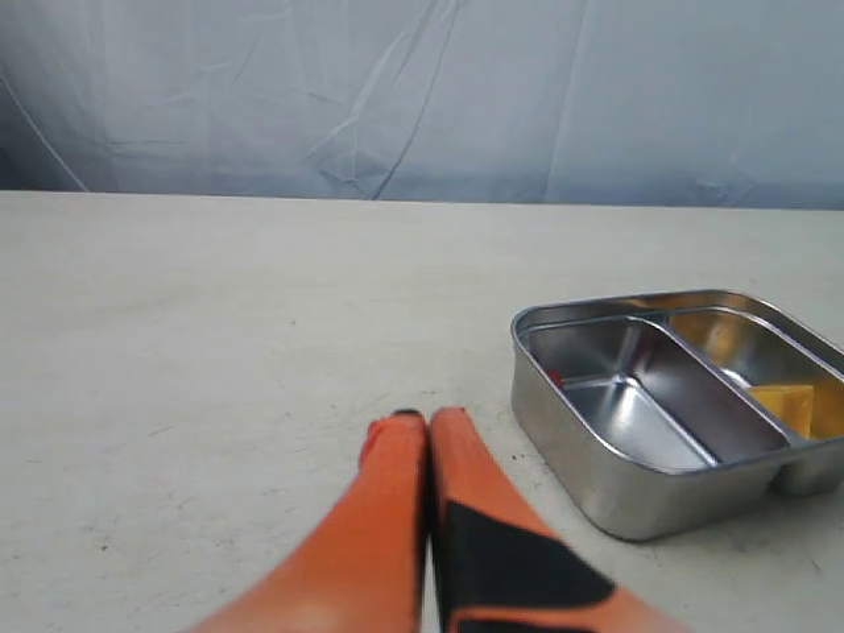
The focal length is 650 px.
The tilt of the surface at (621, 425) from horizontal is 10 degrees.
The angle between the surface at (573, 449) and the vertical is 11 degrees.
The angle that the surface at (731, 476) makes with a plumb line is 11 degrees.
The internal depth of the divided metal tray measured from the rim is 0.05 meters.
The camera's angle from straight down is 58 degrees.
